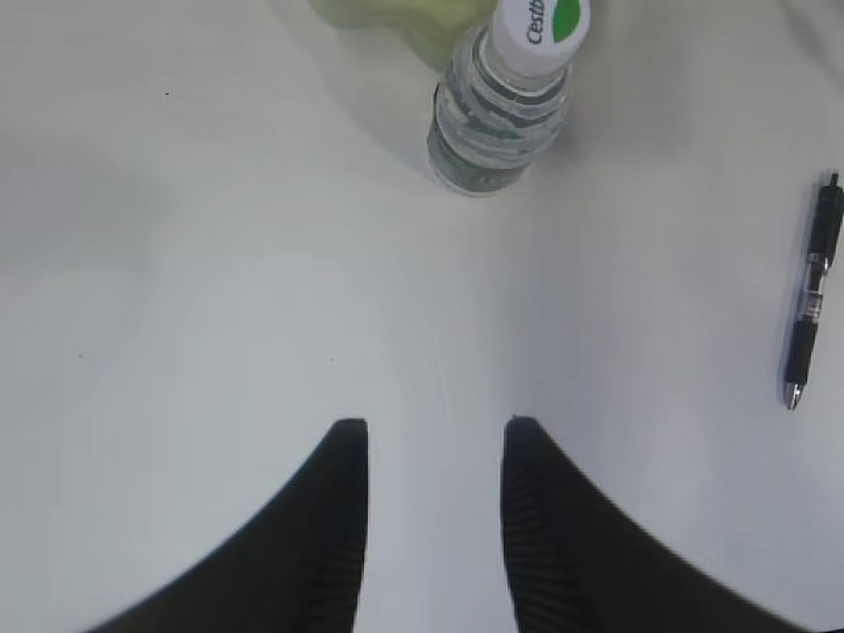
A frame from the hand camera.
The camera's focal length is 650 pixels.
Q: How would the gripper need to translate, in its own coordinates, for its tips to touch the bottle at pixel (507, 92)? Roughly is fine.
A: 1 in right / 2 in up / 7 in forward
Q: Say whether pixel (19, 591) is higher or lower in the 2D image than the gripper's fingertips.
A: lower
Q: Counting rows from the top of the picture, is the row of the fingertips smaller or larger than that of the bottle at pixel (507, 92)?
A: larger
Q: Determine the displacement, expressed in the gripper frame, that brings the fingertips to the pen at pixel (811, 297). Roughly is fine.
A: 9 in right / 3 in down / 11 in forward
